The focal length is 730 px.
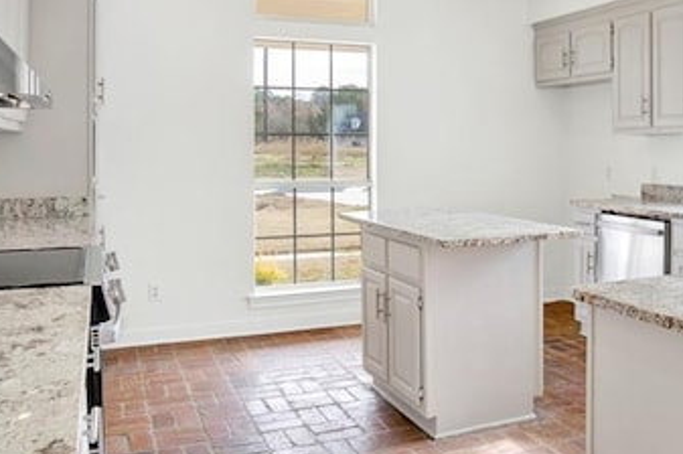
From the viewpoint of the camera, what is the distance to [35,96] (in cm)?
232

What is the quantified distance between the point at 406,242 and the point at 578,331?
2.25m

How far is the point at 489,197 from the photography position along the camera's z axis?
19.6 feet

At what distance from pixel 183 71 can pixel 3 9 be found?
2106 mm

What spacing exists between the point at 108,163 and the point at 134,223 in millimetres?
436

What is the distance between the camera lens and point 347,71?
18.3 ft

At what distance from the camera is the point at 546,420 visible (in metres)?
3.51

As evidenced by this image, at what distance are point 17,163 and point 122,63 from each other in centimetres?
134

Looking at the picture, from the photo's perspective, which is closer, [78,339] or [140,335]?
[78,339]

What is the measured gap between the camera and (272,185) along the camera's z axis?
5.45 m

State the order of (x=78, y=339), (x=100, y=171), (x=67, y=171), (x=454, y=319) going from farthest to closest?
(x=100, y=171)
(x=67, y=171)
(x=454, y=319)
(x=78, y=339)

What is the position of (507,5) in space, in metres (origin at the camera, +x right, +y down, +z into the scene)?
(1.40, -1.87, 5.87)

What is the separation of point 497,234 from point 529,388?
2.78 feet

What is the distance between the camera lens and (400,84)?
560 cm

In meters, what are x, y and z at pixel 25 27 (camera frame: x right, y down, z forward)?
(-1.53, -0.99, 3.74)

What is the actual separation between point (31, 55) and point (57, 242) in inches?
52.3

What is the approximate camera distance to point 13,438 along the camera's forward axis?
1.03 meters

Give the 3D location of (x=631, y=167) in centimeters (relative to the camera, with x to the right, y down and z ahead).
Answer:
(223, -45, 536)

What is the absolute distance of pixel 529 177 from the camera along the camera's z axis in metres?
6.11

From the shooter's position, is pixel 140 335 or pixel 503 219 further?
pixel 140 335

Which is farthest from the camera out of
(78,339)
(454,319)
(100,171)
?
(100,171)

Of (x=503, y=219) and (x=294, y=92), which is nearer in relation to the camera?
(x=503, y=219)

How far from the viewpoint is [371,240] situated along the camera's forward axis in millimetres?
3876
